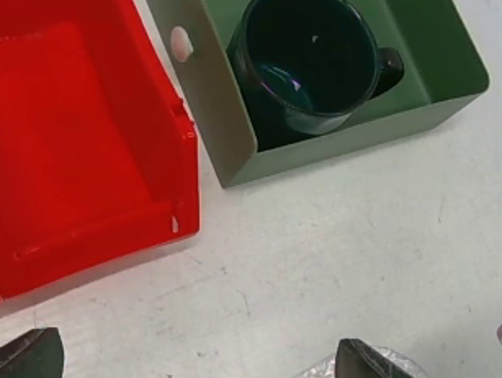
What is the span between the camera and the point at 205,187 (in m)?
0.426

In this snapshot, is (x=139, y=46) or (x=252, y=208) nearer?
(x=139, y=46)

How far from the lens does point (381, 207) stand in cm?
46.8

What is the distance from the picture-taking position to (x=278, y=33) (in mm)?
427

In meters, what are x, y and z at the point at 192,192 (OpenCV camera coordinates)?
(-0.034, 0.002, 0.367)

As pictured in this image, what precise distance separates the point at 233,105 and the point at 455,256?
0.681ft

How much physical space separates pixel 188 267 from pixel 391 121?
165 mm

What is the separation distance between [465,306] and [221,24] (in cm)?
26.6

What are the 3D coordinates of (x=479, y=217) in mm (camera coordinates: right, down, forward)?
(172, 22, 495)

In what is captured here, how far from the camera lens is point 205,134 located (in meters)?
0.431

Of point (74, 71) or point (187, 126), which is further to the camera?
point (74, 71)

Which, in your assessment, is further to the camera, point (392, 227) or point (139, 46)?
point (392, 227)

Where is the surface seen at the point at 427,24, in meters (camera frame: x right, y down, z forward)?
(0.130, -0.120, 0.502)

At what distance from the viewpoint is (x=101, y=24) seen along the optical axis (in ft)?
1.280

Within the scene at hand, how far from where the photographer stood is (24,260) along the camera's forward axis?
326mm

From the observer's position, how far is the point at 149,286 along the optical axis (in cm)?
38.7

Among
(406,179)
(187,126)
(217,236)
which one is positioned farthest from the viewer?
(406,179)

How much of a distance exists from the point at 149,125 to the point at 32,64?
0.100m

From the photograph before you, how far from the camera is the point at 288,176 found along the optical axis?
0.451 m

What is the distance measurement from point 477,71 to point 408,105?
5.7 centimetres

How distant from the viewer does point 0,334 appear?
1.141 feet

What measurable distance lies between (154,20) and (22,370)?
378 mm

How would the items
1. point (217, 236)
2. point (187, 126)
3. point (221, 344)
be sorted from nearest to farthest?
point (187, 126) → point (221, 344) → point (217, 236)
